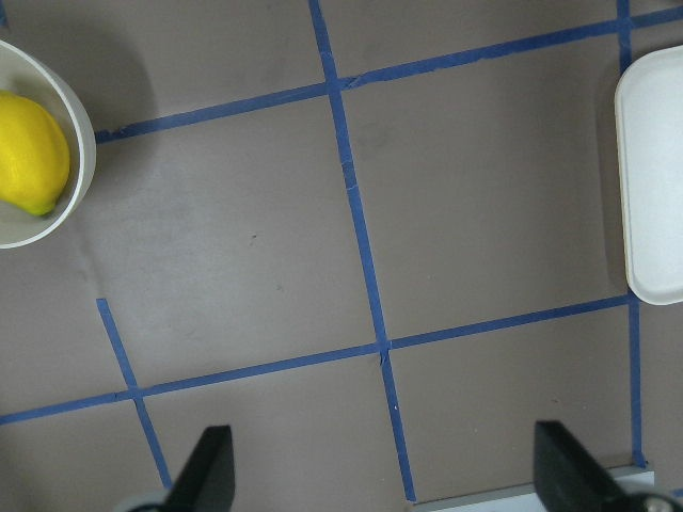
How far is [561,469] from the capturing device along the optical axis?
0.413 ft

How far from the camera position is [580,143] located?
1.383ft

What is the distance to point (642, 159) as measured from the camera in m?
0.42

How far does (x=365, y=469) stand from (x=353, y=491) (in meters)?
0.03

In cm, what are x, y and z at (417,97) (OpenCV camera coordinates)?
(6.1, -13.1, 40.9)

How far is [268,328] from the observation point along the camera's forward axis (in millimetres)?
468

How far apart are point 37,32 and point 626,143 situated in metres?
0.49

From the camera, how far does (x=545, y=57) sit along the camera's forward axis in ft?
1.31

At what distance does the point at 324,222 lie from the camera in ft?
1.44

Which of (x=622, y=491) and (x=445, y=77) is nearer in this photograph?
(x=622, y=491)

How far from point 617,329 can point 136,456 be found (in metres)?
0.49

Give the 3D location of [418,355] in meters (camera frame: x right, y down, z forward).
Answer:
(0.072, 0.096, 0.479)

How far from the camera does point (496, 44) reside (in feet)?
1.30

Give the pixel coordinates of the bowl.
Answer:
[78, 161]

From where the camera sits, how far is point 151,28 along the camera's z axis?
391 mm

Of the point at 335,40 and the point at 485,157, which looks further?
the point at 485,157

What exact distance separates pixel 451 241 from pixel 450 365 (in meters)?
0.12

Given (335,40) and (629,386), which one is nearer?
(335,40)
